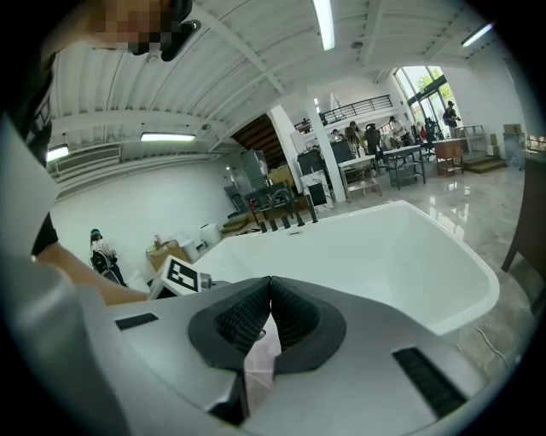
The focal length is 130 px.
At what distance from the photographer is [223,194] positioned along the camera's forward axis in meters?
4.58

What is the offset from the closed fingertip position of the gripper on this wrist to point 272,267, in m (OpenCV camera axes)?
(-0.001, 0.378, 0.901)

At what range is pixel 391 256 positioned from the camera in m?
0.62

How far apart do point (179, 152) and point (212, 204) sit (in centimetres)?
198.1

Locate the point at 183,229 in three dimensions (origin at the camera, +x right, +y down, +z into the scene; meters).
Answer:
(-2.467, 0.393, 3.119)

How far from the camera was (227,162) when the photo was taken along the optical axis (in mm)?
4904

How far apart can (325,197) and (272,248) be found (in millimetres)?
1855

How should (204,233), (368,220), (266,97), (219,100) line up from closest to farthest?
(368,220)
(219,100)
(266,97)
(204,233)

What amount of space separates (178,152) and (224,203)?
7.478 ft

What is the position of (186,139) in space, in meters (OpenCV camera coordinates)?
(-1.907, -1.670, 2.261)

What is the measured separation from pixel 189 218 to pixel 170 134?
7.453 ft

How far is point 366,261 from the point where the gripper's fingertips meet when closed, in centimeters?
90.6

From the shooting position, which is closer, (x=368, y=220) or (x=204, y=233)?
(x=368, y=220)

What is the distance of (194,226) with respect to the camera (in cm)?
342.3

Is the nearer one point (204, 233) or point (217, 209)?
point (204, 233)

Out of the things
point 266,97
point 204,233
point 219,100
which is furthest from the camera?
point 204,233

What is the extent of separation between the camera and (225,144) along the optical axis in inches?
161.67

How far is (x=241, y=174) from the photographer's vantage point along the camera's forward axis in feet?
16.32

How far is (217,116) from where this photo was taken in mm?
2515

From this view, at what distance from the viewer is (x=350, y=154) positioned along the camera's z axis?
2554mm

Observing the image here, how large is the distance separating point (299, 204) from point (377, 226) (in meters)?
2.52

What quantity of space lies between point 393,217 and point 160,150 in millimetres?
4585

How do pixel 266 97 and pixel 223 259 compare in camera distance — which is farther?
pixel 266 97

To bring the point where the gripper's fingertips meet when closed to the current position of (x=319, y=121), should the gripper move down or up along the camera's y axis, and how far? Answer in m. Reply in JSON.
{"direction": "up", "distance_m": 2.052}

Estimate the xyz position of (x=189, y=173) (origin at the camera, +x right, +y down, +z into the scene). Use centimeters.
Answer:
(-263.1, -132.4, 353.2)

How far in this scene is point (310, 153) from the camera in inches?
111.00

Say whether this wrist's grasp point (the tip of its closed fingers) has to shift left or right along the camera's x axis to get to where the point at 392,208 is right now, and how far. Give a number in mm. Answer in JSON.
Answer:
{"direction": "right", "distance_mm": 712}
